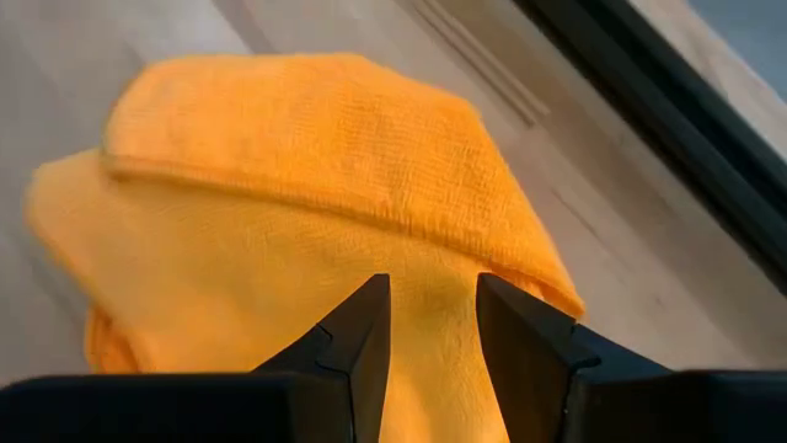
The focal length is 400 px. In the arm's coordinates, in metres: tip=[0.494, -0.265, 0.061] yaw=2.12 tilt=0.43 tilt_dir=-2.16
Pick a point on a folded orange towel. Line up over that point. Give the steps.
Folded orange towel: at (308, 185)
Going straight down, the gripper lands at: (442, 284)
Gap right in the image ≈ -0.038 m
Gap up in the image ≈ 0.029 m
Image right, in the arm's axes = (cos(yaw), sin(yaw)) = (cos(2.12), sin(2.12)) = (-0.522, 0.853)
Image up, in the arm's axes = (-sin(yaw), cos(yaw)) = (-0.853, -0.522)
Move = gap right * image right + gap up * image up = -0.038 * (-0.522, 0.853) + 0.029 * (-0.853, -0.522) = (-0.005, -0.048) m
New position = tip + move = (0.494, -0.265) + (-0.005, -0.048) = (0.489, -0.313) m
Distance to move = sqrt((-0.005)^2 + (-0.048)^2) = 0.048 m
Lined up already (within 0.02 m)? 0.048 >= 0.02, so no
